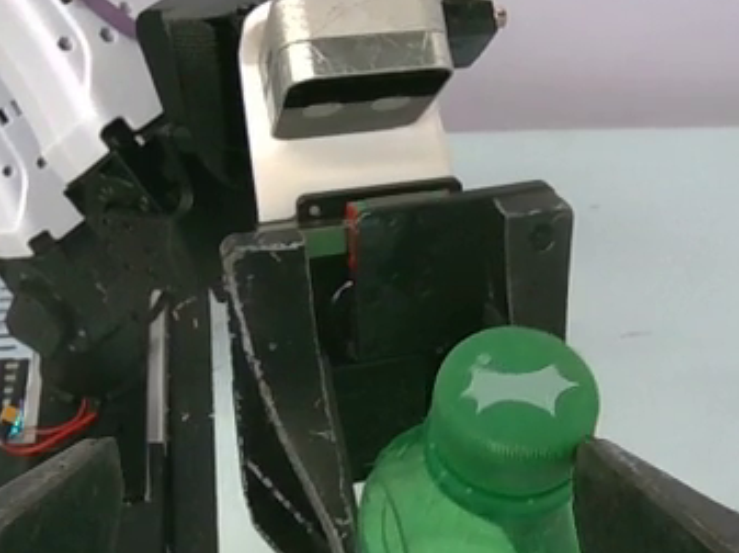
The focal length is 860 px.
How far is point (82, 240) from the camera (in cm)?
44.7
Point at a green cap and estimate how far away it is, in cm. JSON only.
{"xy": [512, 393], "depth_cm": 15.3}
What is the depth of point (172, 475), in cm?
54.7
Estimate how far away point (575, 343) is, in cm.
62.8
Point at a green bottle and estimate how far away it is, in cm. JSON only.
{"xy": [468, 547], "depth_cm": 17.3}
